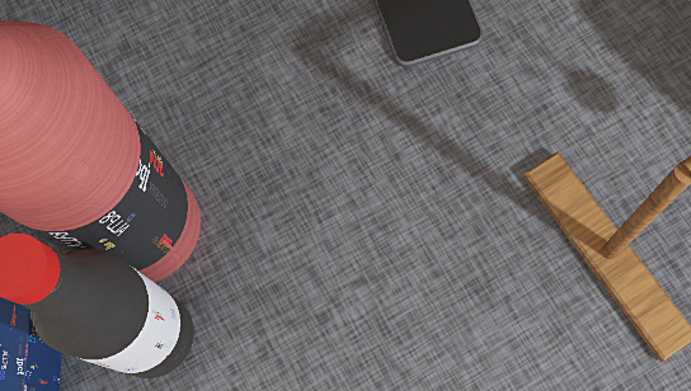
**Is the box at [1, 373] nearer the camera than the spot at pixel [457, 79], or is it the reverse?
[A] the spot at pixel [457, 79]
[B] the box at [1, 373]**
B

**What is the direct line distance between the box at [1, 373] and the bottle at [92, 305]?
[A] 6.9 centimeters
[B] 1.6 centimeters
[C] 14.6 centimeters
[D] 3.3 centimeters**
C

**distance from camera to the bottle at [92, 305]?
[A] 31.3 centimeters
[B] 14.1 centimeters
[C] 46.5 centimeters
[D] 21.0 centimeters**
C

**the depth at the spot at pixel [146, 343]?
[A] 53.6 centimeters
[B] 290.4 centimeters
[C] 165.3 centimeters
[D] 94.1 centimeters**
A

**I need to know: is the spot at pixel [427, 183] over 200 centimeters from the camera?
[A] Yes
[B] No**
B

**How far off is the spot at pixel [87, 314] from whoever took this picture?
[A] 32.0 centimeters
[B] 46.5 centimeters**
B

